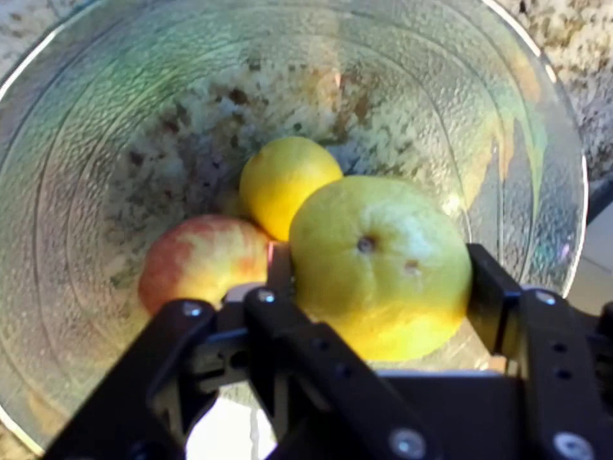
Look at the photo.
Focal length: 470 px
Which has more distance from the camera: the point at column 297, row 248 or the point at column 251, row 280?
The point at column 251, row 280.
Estimate the depth separation of the point at column 269, row 25 relative to the point at column 506, row 419.
131 millimetres.
What's the 3D distance the point at column 124, row 185 to the point at column 269, row 25?
128 millimetres.
how far is it the point at column 297, row 248 to the point at column 251, row 280
93 millimetres.
